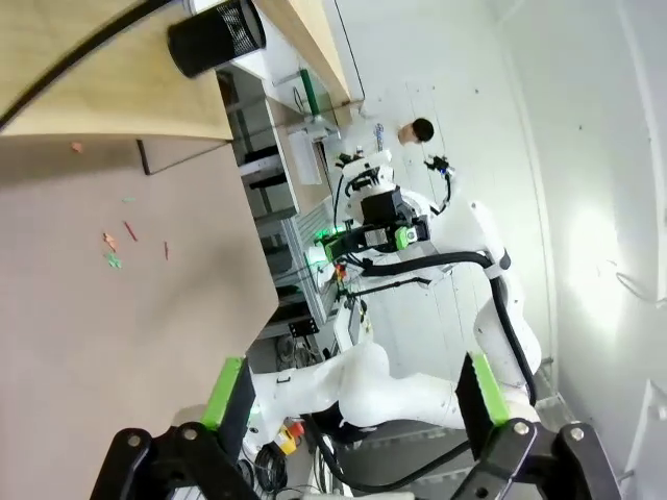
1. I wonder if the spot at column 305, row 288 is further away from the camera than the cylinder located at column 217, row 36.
Yes
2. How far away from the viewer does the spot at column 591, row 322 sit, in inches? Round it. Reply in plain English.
In camera coordinates, the spot at column 591, row 322 has a depth of 103 inches.
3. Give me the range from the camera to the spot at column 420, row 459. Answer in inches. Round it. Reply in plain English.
Looking through the camera, the spot at column 420, row 459 is about 117 inches away.
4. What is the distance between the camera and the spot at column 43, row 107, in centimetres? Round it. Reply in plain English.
The estimated depth of the spot at column 43, row 107 from the camera is 19 centimetres.
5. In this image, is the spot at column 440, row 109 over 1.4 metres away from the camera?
Yes
